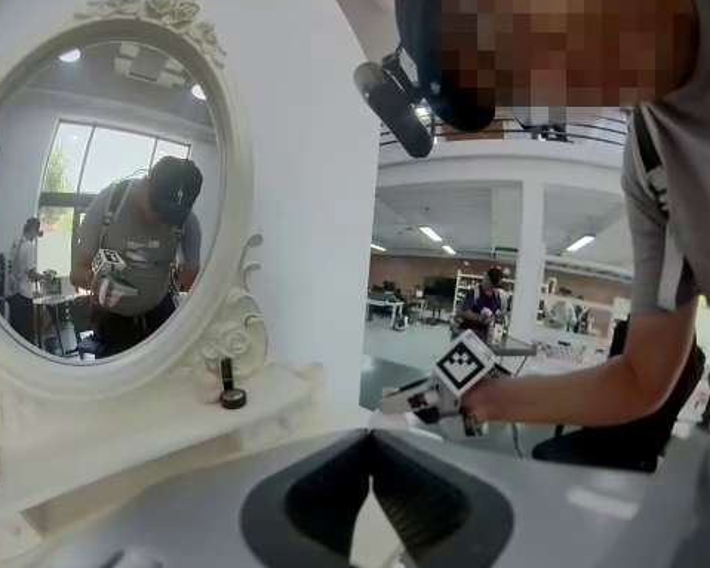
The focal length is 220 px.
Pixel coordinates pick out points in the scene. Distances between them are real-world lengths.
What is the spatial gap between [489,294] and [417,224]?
260.5cm

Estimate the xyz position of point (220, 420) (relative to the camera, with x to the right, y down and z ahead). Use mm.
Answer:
(-232, 221, 302)

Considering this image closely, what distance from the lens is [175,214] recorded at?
13.63 inches

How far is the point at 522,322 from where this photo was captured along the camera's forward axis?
6.730 feet

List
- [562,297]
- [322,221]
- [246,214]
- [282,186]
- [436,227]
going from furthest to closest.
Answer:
[436,227] → [562,297] → [322,221] → [282,186] → [246,214]

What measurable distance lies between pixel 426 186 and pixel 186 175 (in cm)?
302.9

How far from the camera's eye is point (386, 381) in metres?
2.335

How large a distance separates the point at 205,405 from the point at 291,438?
0.620 feet

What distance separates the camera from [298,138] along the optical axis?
566mm

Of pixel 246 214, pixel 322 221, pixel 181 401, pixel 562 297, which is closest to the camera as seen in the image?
pixel 181 401

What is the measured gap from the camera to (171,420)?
0.881ft

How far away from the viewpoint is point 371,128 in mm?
928

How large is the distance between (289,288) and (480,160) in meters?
2.823

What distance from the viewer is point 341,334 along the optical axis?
2.784 feet

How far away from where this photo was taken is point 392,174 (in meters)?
2.966

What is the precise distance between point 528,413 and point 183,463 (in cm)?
58.3

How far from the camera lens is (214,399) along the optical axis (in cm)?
34.4

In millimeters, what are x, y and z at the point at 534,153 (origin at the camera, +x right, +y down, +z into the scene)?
(1943, -1538, 1965)

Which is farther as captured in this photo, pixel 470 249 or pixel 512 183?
pixel 470 249

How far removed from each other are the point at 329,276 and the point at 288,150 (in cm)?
39.5

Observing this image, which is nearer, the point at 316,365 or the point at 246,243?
the point at 246,243

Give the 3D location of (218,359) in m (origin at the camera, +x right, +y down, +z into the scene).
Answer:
(-0.274, 0.142, 0.390)

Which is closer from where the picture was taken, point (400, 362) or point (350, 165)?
point (350, 165)
